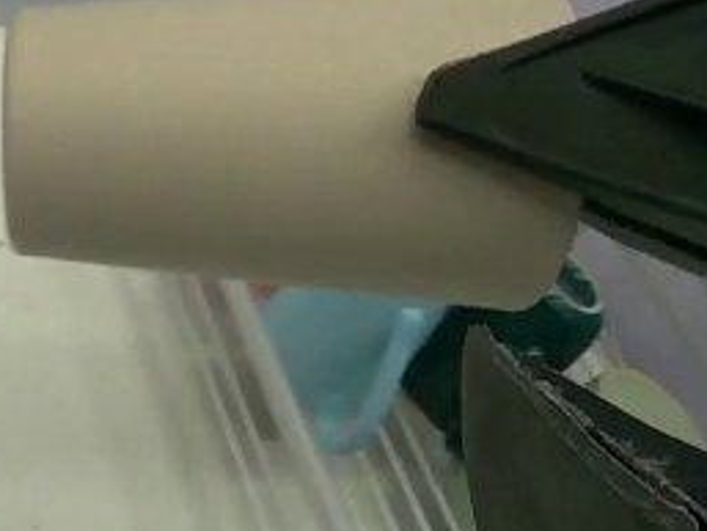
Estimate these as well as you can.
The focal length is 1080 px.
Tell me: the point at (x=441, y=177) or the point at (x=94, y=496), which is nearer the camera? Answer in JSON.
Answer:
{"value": "point at (x=441, y=177)"}
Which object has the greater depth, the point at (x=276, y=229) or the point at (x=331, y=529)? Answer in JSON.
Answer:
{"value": "point at (x=331, y=529)"}
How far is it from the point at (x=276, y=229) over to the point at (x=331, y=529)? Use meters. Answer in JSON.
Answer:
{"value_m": 0.300}
